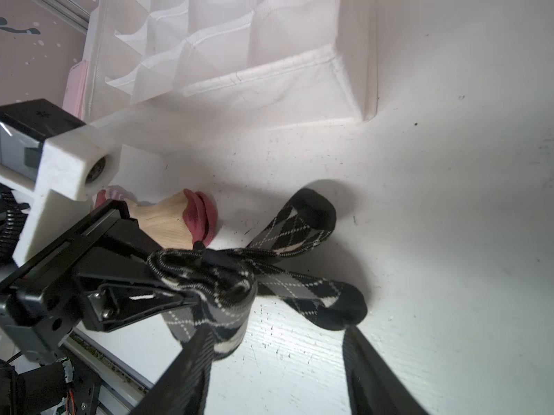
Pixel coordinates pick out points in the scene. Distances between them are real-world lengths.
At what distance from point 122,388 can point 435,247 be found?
1.480 ft

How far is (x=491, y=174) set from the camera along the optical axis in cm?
16.6

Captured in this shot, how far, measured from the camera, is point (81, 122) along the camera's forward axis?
13.2 centimetres

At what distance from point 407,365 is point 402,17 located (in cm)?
27.7

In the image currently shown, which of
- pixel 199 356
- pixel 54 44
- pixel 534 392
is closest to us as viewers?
pixel 199 356

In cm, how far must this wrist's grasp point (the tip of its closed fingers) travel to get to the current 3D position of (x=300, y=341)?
14.6

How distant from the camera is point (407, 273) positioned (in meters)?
0.185

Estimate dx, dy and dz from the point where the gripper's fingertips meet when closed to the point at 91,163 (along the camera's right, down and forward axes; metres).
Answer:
(-0.097, -0.071, 0.027)

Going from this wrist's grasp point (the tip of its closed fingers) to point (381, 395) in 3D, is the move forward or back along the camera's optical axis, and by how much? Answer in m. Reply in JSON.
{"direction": "back", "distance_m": 0.033}

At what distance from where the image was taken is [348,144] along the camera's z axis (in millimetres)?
220

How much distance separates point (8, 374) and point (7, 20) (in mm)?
704

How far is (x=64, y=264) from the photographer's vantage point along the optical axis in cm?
14.5

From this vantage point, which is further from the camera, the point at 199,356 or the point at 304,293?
the point at 304,293

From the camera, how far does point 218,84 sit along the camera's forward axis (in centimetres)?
17.0

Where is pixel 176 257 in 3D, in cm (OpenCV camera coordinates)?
(-7.2, 3.4, 16.9)

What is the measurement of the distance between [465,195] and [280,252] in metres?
0.146

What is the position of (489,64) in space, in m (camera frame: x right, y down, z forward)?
(0.161, -0.102, 0.174)

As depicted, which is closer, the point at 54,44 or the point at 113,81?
the point at 113,81

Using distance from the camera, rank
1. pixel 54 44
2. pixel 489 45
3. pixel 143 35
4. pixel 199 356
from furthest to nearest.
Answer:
pixel 54 44 > pixel 143 35 > pixel 489 45 > pixel 199 356

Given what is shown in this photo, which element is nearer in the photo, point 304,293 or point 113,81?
point 304,293

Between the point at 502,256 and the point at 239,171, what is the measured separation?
24.7 cm

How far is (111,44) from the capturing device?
0.985ft

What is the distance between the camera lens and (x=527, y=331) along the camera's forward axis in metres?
0.148

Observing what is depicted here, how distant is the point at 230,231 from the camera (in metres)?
0.279

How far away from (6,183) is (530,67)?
0.331 metres

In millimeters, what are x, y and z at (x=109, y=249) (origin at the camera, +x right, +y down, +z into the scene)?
(-122, 29, 170)

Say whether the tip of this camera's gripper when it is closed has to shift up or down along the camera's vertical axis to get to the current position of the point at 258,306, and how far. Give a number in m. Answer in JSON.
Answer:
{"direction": "down", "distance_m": 0.049}
